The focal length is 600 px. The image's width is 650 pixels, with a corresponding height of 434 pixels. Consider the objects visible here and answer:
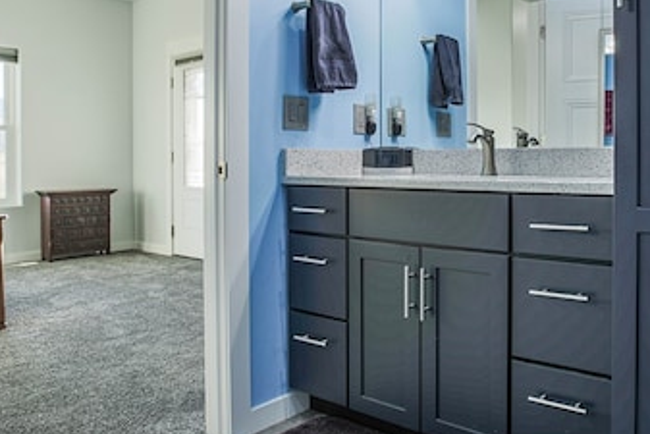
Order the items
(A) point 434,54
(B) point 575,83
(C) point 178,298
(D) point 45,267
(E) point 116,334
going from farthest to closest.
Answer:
(D) point 45,267
(C) point 178,298
(E) point 116,334
(A) point 434,54
(B) point 575,83

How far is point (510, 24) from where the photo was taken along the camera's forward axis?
219 centimetres

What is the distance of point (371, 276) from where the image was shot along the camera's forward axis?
1.99m

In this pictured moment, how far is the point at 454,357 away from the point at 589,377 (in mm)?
411

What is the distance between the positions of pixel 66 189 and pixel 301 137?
4.51 meters

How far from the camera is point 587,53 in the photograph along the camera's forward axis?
6.37 ft

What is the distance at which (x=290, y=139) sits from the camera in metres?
2.24

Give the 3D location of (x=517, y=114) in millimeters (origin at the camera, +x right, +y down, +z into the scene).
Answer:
(739, -390, 2176)

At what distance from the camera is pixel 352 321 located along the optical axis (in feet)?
6.77

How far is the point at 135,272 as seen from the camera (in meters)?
5.27

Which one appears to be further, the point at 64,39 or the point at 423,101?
the point at 64,39

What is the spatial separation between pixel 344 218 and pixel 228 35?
72cm

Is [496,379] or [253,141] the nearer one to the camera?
[496,379]

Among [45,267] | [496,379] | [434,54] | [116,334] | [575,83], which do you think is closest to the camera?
[496,379]

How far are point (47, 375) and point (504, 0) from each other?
2519mm

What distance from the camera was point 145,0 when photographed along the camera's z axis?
20.5 feet

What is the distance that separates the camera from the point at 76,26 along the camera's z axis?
6.07m

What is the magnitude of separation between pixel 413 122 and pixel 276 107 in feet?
2.07

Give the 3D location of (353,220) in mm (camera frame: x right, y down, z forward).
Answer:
(106, 9, 2019)

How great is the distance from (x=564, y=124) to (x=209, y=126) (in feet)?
4.07

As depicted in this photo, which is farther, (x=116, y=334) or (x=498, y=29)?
(x=116, y=334)

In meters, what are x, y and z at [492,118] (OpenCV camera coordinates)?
(0.66, -0.38, 2.23)

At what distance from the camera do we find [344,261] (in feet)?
6.79
